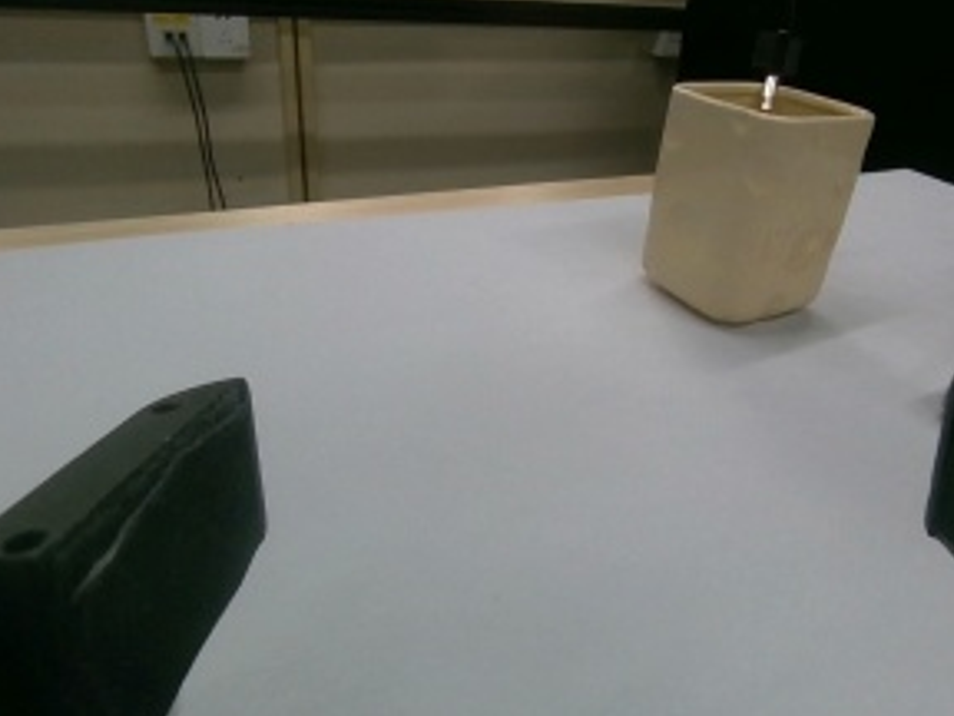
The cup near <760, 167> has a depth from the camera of 32.7 centimeters.
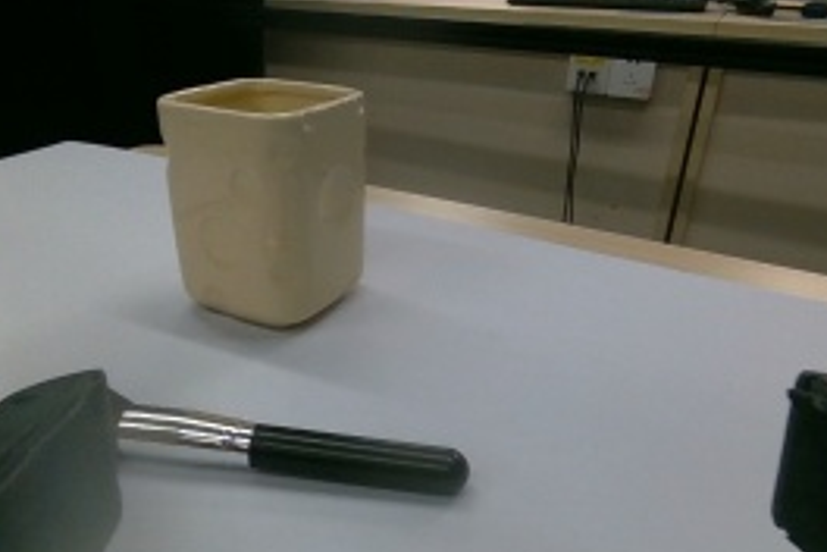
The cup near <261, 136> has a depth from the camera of 29.9 centimeters.
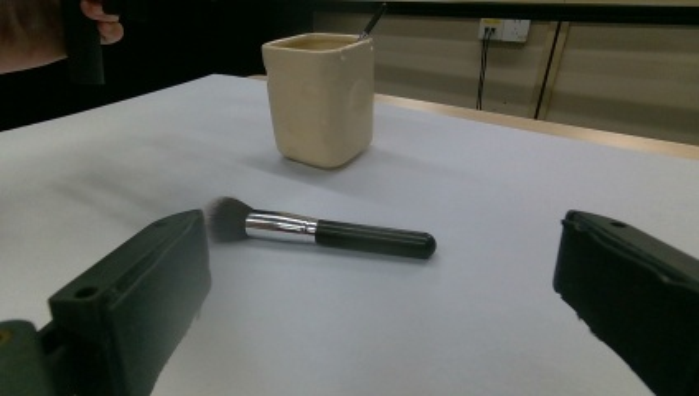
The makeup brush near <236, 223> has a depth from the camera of 25.6 centimeters.
